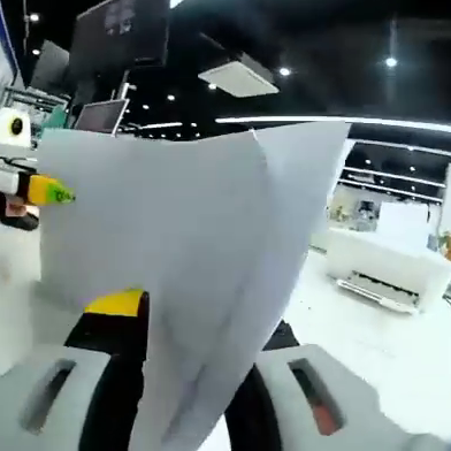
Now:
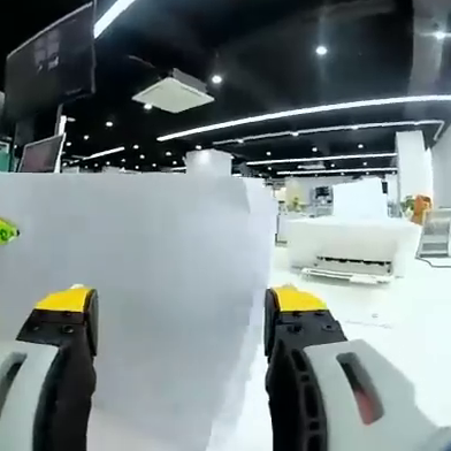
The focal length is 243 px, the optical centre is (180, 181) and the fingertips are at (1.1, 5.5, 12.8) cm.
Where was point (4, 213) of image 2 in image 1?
[60, 174]
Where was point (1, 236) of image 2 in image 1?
[57, 197]
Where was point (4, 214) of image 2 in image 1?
[60, 175]
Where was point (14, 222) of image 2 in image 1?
[70, 185]
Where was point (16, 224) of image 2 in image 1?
[72, 188]
